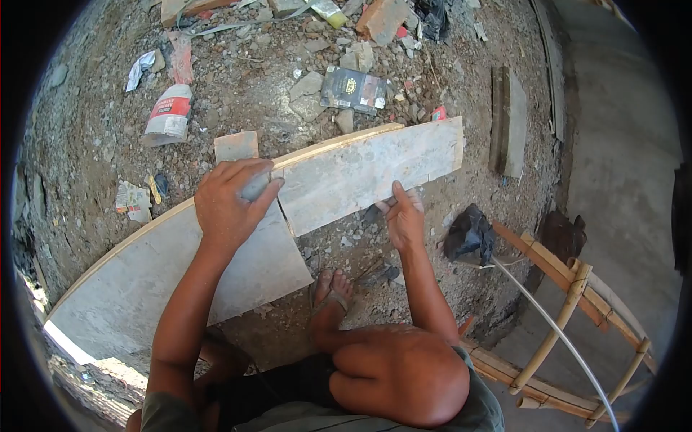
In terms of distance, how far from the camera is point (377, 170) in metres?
0.380

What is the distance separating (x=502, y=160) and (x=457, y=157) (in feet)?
1.162

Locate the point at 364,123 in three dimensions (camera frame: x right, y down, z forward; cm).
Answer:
(2.7, -19.3, 41.8)

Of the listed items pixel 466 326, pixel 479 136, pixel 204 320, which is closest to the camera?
pixel 204 320

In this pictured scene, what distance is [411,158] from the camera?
398 millimetres

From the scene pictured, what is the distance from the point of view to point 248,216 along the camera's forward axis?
272 millimetres

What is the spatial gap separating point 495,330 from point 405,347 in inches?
67.82

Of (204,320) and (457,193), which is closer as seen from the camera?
(204,320)

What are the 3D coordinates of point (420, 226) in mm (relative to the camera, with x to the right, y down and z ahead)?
(128, 12, 402)

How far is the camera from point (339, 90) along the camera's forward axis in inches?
14.07

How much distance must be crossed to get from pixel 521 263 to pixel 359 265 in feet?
4.207

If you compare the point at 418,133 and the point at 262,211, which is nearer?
the point at 262,211

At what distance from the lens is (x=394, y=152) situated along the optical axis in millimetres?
378

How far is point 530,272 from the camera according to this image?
1.356 meters

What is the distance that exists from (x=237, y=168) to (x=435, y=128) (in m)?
0.356

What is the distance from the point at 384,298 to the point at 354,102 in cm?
53.6

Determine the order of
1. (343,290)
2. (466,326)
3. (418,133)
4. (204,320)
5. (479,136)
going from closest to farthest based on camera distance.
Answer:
1. (204,320)
2. (418,133)
3. (343,290)
4. (479,136)
5. (466,326)

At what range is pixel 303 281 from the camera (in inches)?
16.48

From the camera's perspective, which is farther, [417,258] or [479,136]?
[479,136]

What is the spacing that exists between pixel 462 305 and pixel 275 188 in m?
0.954

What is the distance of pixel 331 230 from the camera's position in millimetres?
486

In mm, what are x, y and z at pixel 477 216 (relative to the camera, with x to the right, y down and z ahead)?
(389, -9, 609)

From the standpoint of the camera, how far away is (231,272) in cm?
34.3
